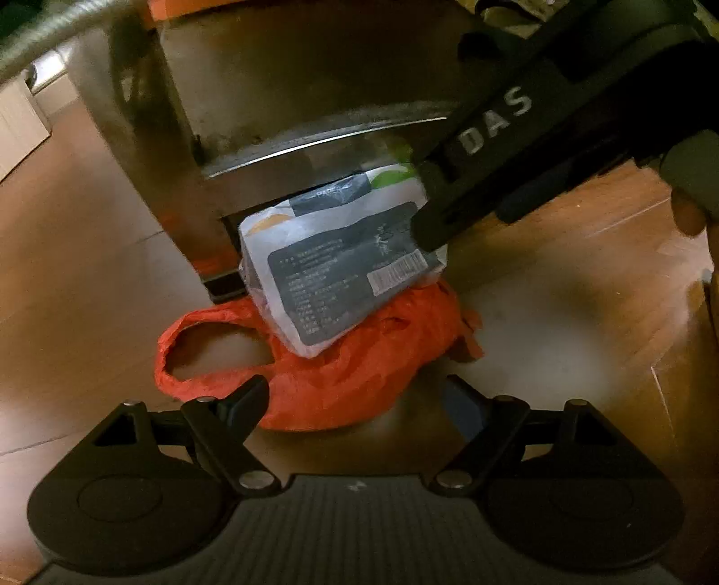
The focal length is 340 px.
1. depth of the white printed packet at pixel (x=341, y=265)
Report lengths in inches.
6.7 in
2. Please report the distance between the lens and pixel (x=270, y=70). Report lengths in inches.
4.4 in
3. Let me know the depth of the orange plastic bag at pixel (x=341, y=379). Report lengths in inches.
6.5 in
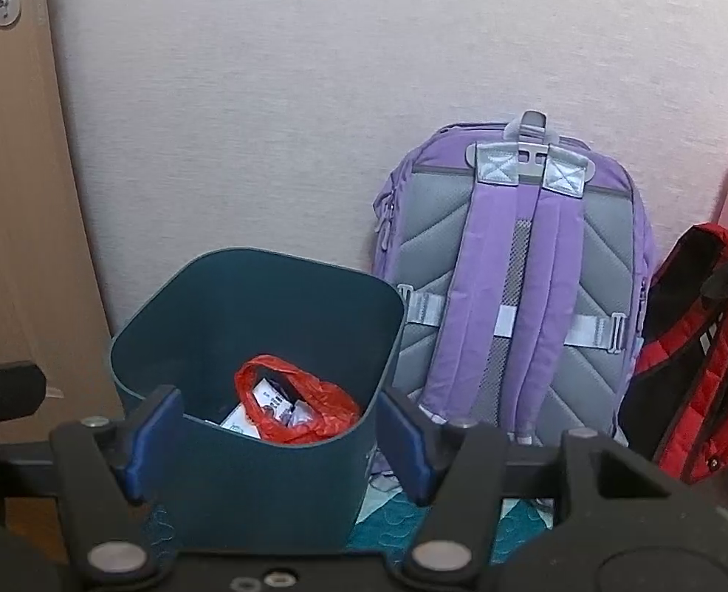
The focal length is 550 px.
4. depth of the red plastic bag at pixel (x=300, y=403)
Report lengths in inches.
22.5 in
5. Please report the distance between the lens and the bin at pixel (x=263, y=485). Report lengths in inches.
15.2 in
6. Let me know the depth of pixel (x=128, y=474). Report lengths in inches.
3.2 in
